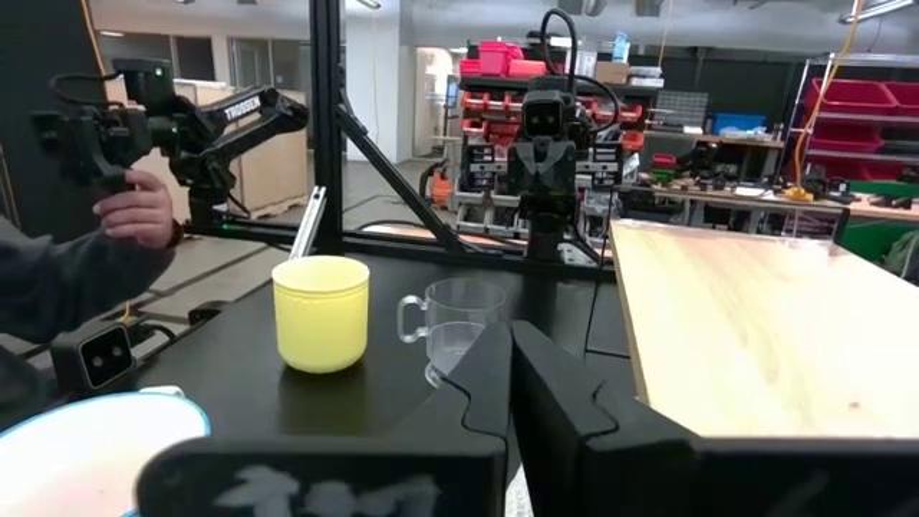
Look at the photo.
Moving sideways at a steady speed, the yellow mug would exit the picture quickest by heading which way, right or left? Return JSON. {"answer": "left"}
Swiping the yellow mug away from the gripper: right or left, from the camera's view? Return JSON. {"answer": "left"}
